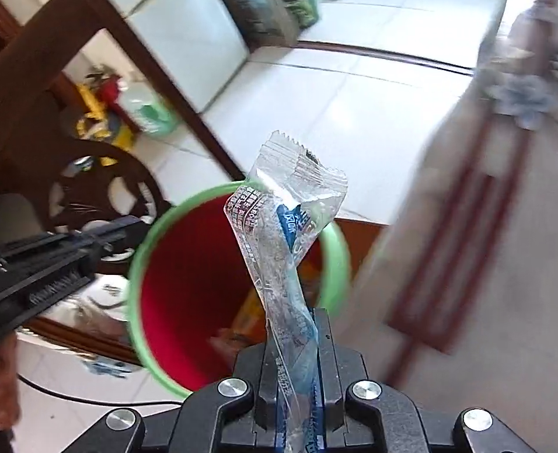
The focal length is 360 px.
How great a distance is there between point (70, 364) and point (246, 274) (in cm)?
122.0

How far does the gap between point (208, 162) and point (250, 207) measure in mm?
1365

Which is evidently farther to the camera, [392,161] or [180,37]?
[180,37]

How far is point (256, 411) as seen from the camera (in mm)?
77

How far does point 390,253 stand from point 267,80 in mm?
1483

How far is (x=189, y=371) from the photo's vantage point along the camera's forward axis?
0.37 meters

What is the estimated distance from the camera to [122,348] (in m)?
0.47

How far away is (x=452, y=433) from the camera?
65mm

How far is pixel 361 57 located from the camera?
1400mm

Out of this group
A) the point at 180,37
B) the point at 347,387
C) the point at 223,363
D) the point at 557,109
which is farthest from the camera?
the point at 180,37

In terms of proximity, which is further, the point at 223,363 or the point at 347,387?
the point at 223,363

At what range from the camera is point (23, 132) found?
32.8 cm

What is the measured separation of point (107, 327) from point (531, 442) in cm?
50.7

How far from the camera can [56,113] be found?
0.35 m

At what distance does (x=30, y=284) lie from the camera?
0.447ft

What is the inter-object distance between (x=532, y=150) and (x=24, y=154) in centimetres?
49.5

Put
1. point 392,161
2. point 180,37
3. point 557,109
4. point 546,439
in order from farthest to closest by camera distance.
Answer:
point 180,37 > point 392,161 > point 557,109 > point 546,439

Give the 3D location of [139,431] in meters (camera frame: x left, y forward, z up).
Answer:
(0.031, 0.064, -0.044)

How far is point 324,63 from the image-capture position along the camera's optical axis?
1.46 metres

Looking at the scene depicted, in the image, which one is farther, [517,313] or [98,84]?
[98,84]

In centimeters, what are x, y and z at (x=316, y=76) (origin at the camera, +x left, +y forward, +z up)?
(-15.6, 143.8, 64.0)

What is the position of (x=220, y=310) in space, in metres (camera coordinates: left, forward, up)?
(0.082, 0.491, -0.118)

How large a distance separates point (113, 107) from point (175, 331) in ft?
4.93
